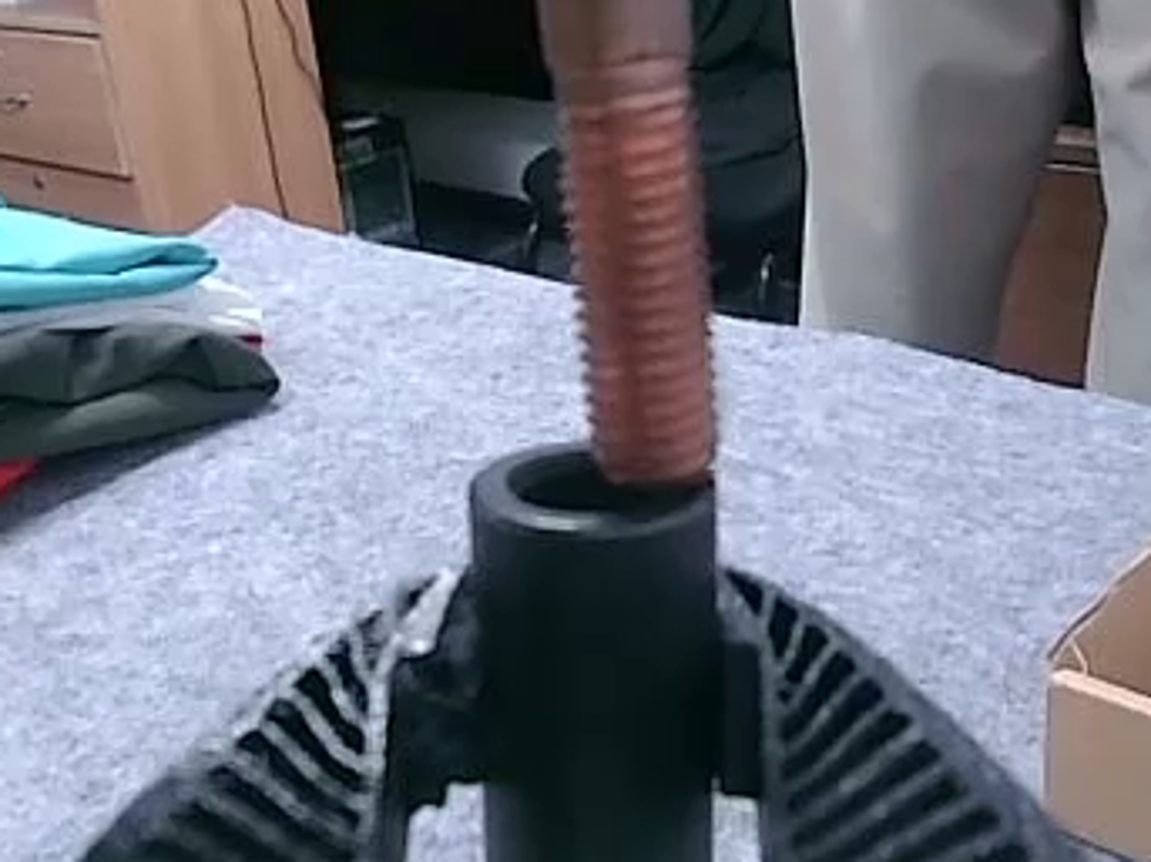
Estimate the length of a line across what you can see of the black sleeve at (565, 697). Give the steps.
True span ≈ 2.0 cm
Edges: (474, 704), (725, 687)
Span in pixels = √((725 - 474)² + (704 - 687)²) = 252 px
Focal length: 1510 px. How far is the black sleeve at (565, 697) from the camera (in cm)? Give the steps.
Distance = focal length × true span / span in pixels = 1510 × 2.0 / 252 = 12.0 cm
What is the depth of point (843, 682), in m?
0.112
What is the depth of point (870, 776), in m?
0.101
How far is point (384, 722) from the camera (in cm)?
10.5
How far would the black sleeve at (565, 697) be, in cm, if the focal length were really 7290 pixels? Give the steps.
Distance = focal length × true span / span in pixels = 7290 × 2.0 / 252 = 57.9 cm
